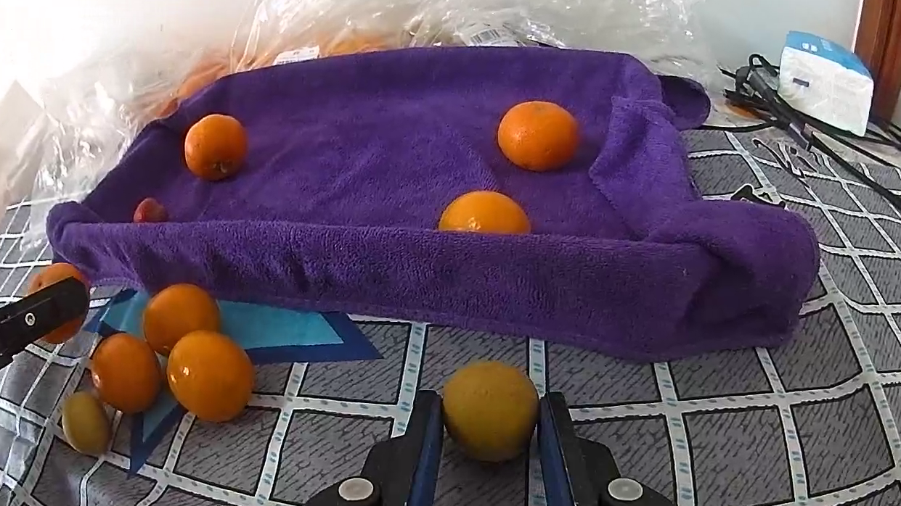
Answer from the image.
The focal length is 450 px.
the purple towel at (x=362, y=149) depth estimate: 24.3 centimetres.
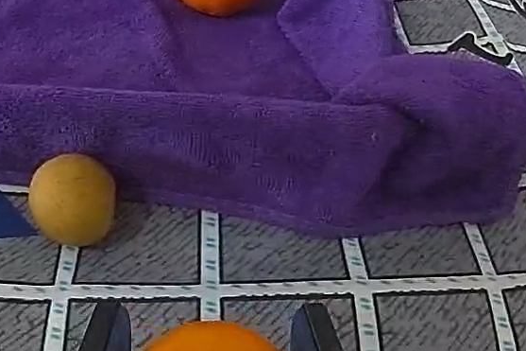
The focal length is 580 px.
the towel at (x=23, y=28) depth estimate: 23.7 centimetres.
